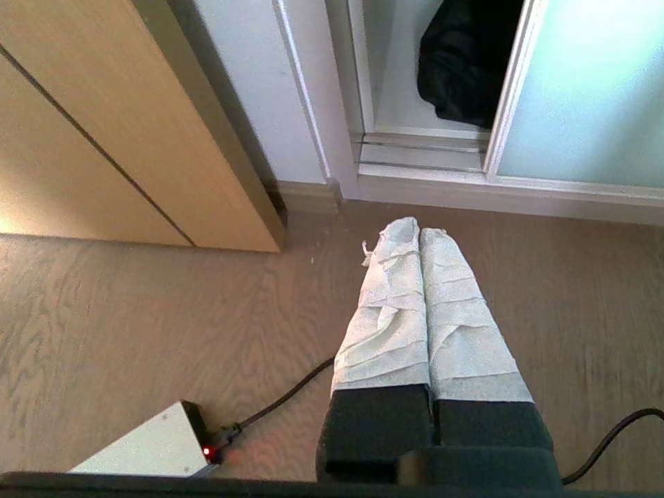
<question>how far away is the black bag at 465,58 from the point at 362,245
Answer in millimeters. Tell me briefly.</question>
<answer>Just about 355 millimetres.</answer>
<question>Where along the depth axis is the black bag at 465,58, counting from the camera? Answer in millimeters. Tell me briefly.</question>
<answer>Roughly 720 millimetres from the viewpoint.</answer>
<question>Could you estimate how far the point at 272,252 is from the camera? Answer in millimeters. Answer in a sentence.</question>
<answer>The camera is 811 millimetres from the point at 272,252.</answer>
<question>which one closer to camera, the point at 197,464 or the point at 37,402? Tell me briefly.</question>
<answer>Going with the point at 197,464.</answer>
